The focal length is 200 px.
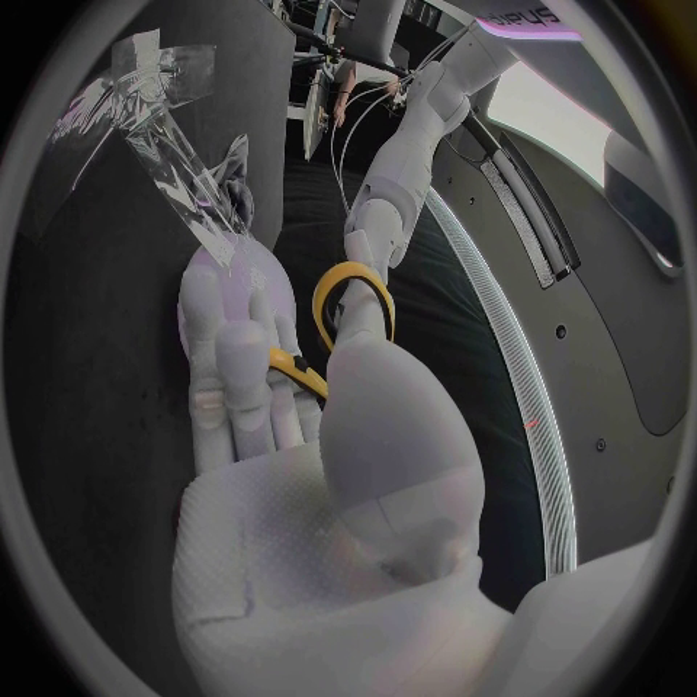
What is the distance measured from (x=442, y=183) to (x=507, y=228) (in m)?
1.275

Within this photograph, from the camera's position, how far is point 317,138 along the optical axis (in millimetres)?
1397

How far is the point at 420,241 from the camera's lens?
5.624ft

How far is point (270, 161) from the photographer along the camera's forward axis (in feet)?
1.462

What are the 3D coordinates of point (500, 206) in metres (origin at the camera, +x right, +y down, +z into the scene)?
(1.384, -0.992, 1.226)

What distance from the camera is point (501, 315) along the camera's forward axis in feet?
4.135

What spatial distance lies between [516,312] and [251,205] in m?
1.696

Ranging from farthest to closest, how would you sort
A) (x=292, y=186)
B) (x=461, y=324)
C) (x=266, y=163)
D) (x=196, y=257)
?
(x=292, y=186) > (x=461, y=324) > (x=266, y=163) > (x=196, y=257)

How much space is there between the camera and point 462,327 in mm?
1281

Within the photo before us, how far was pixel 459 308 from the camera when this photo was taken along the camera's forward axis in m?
1.375

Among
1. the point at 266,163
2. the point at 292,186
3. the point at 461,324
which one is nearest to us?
the point at 266,163

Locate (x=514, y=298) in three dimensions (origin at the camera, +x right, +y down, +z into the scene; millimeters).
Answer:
(1318, -301, 1147)

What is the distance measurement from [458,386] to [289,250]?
123.9cm

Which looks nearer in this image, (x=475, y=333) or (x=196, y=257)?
(x=196, y=257)

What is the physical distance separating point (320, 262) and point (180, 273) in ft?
3.460

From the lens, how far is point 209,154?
0.202 meters

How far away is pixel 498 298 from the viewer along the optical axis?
1.291 m

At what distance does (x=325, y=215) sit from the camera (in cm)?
150.9

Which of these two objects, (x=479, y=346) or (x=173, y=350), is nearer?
(x=173, y=350)

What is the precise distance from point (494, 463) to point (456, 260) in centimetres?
157.7

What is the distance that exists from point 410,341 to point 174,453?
1.088 m

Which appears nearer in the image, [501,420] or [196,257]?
[196,257]

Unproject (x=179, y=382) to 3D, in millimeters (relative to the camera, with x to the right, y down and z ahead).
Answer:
(-228, 39, 216)
